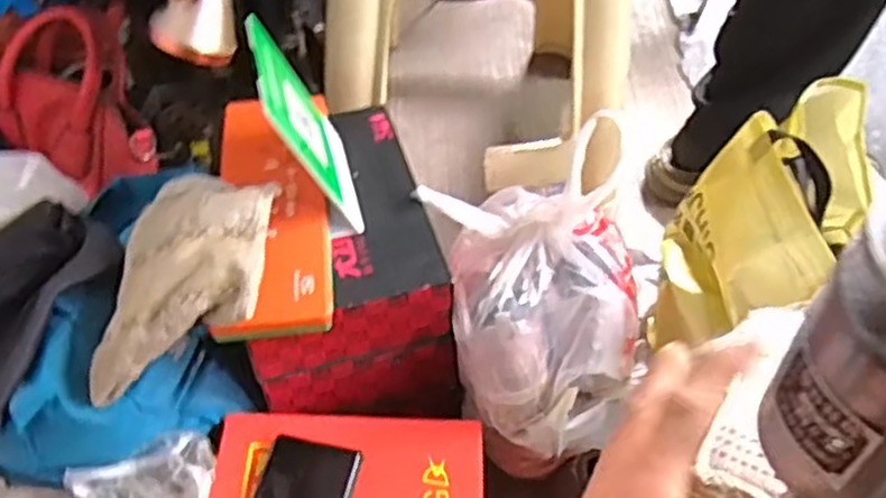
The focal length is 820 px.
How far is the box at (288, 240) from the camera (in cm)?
68.0
